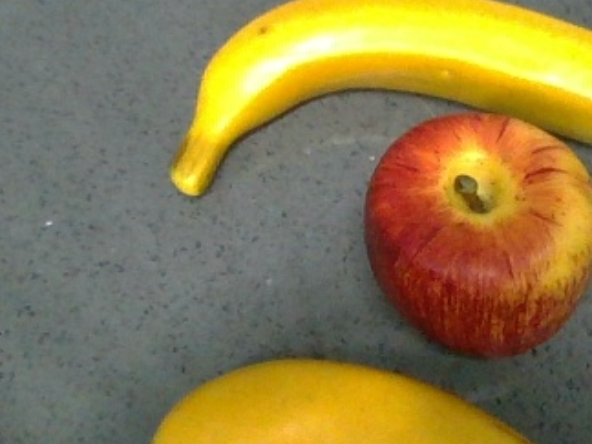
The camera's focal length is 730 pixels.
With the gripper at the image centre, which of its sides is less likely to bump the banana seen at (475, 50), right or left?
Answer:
left
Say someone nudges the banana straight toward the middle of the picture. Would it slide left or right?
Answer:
left
